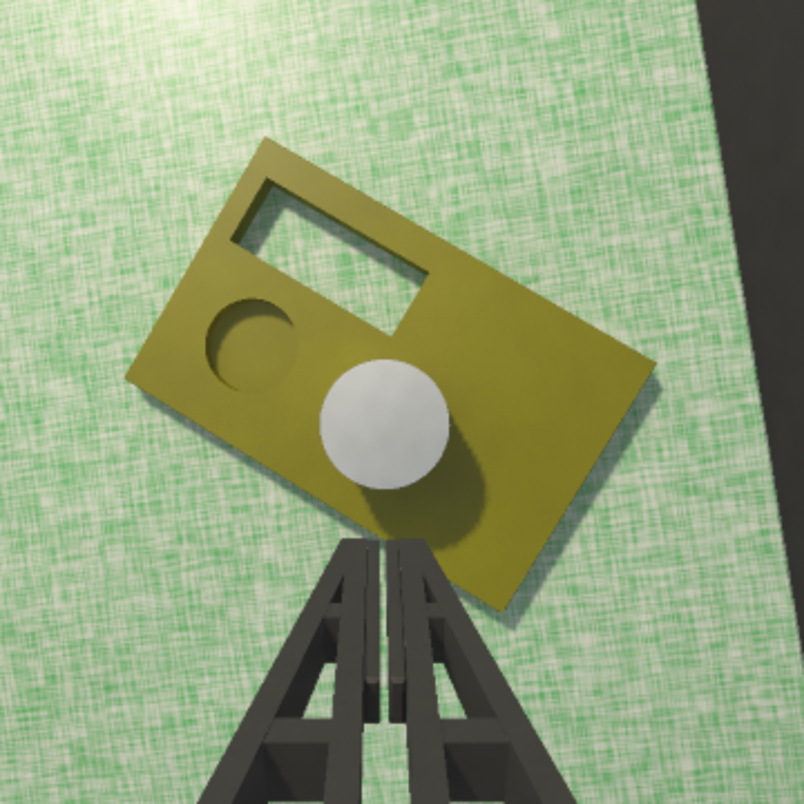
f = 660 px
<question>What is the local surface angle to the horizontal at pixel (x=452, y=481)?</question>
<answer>Approx. 0°</answer>
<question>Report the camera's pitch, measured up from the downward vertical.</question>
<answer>Approx. 2°</answer>
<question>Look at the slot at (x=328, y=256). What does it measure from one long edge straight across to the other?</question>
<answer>Approx. 33 mm</answer>
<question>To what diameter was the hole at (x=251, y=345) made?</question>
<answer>Approx. 43 mm</answer>
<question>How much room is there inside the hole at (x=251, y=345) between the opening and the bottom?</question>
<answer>Approx. 8 mm</answer>
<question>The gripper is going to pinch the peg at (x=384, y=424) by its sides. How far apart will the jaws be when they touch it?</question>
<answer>Approx. 51 mm</answer>
